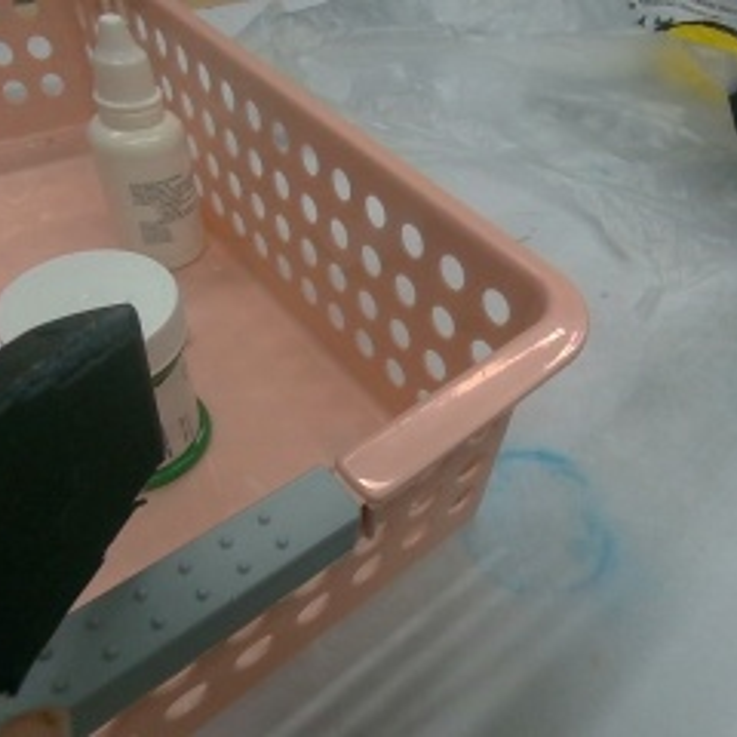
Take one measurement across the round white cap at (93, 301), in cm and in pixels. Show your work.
True size ≈ 4.3 cm
Edges: (9, 283), (186, 322)
Apparent size = √((186 - 9)² + (322 - 283)²) = 181 px
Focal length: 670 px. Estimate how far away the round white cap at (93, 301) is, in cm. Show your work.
Distance = focal length × true size / apparent size = 670 × 4.3 / 181 = 15.9 cm
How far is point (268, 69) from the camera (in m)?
0.193
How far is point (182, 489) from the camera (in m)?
0.189
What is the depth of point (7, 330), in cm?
14.3
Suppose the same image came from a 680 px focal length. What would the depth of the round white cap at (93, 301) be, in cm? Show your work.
Distance = focal length × true size / apparent size = 680 × 4.3 / 181 = 16.2 cm
